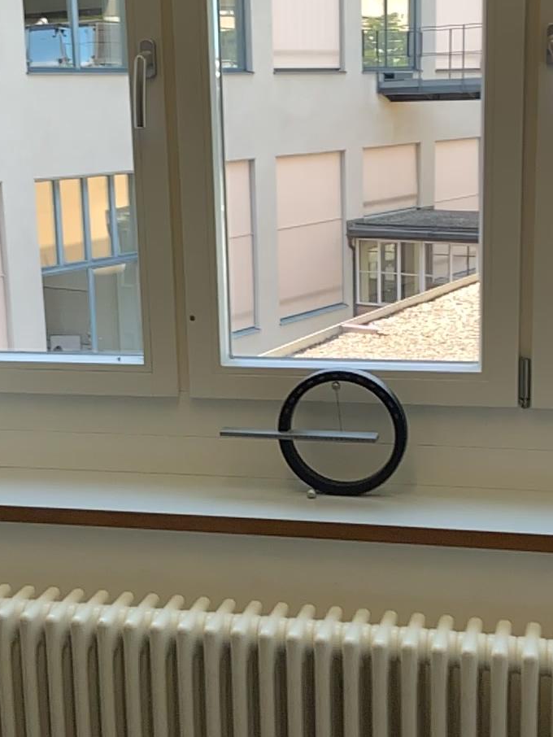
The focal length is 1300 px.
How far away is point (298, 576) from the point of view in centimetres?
218

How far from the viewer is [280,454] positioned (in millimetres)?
2377

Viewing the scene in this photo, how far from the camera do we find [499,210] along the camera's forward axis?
2.14 m

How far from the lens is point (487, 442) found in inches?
89.7

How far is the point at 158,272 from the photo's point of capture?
2.28m

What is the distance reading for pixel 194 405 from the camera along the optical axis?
7.83 ft

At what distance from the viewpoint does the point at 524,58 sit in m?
2.10

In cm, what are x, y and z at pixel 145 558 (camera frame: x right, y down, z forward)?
(-23, 33, 226)

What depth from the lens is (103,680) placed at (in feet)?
7.07

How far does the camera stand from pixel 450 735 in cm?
210
